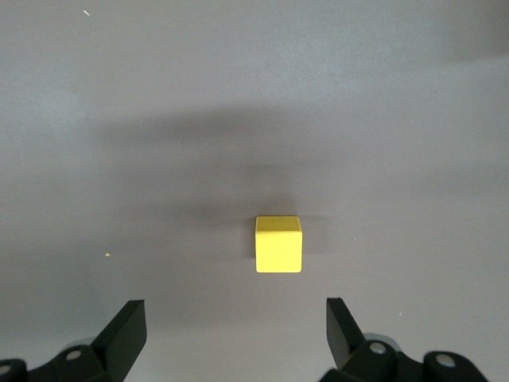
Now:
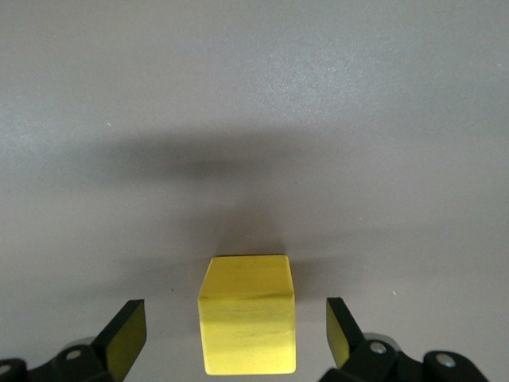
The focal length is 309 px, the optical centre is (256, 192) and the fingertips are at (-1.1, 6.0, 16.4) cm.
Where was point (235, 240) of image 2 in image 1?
[269, 206]
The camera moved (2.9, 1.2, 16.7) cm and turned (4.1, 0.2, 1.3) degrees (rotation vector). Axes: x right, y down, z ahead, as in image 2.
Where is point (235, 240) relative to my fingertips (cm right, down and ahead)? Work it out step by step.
Same point in image 1: (269, 206)
Lens distortion: small
With the camera's turn undone = (269, 206) rotated by (-4.1, -0.2, -1.3) degrees = (269, 228)
Disparity in x = 269 − 235 = 34 px
Pixels from centre = 269 − 256 = 13 px
Depth = (focal length × move right − pixels from centre × move ahead) ÷ disparity = (309 × 2.9 − 13 × 16.7) ÷ 34 = (896.1 − 217.1) ÷ 34 = 679 ÷ 34 = 20.0 cm
Right of the camera = (x − centre x) × depth ÷ focal length = (235 − 256) × 20.0 ÷ 309 = -1.4 cm
Down from the camera = (y − centre y) × depth ÷ focal length = (240 − 192) × 20.0 ÷ 309 = 3.1 cm
Offset = (right, down, depth) − fingertips = (-1.4, 3.1, 20.0) − (-1.1, 6.0, 16.4) = (-0.3, -2.9, 3.6) cm
Between the fingers? no
